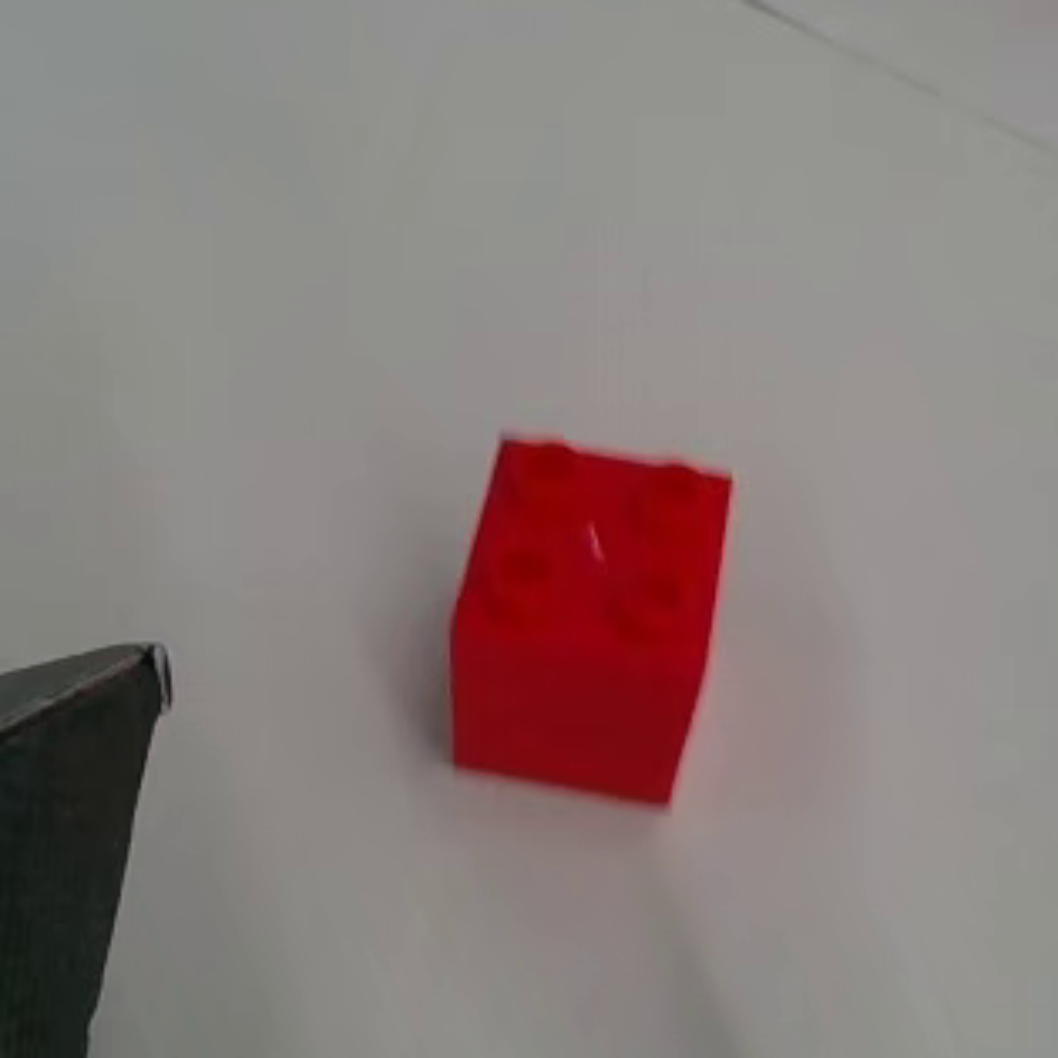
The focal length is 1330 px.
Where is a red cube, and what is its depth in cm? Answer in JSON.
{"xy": [582, 619], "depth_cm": 15.9}
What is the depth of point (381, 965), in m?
0.17
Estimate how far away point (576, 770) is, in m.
0.18
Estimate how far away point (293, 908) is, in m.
0.17
